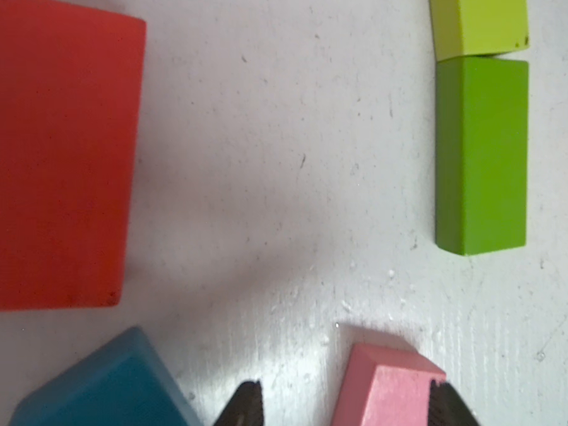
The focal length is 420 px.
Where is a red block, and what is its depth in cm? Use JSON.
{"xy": [51, 146], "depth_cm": 9.0}
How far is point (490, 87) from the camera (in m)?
0.137
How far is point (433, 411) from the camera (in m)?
0.089
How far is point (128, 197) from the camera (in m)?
0.097
